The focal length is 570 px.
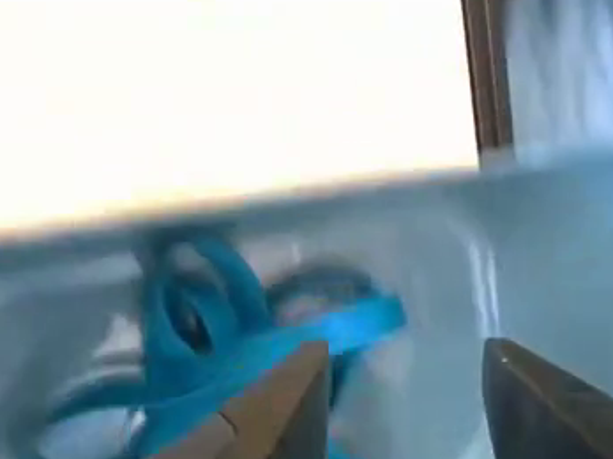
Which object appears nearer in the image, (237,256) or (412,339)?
(237,256)

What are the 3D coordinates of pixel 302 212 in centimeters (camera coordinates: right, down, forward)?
(-0.1, -0.7, 24.8)

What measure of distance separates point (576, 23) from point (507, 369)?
421 millimetres

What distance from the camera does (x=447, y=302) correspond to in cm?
27.6

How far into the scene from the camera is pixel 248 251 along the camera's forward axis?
0.243 m

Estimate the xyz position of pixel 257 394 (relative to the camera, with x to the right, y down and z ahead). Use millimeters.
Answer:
(-7, 23, 79)

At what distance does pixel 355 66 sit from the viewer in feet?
0.832

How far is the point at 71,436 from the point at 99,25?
0.154 meters

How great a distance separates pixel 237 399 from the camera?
0.078 metres

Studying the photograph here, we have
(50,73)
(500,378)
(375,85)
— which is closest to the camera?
(500,378)

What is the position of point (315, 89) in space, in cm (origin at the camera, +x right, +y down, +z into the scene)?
(0.4, -5.9, 24.8)

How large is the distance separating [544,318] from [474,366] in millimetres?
52

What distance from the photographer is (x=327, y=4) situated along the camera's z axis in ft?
0.811

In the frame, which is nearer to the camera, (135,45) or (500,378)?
(500,378)

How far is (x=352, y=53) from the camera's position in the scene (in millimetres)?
253

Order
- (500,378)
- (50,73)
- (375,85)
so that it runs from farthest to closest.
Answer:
(375,85) > (50,73) > (500,378)

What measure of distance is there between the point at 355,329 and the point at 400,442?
8.3 centimetres

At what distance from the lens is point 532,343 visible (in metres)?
0.257

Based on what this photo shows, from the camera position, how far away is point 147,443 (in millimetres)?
225

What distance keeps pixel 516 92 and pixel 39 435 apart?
1.254ft

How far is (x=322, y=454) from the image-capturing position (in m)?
0.095

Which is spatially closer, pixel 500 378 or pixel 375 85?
pixel 500 378

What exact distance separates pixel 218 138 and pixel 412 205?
9.2 centimetres
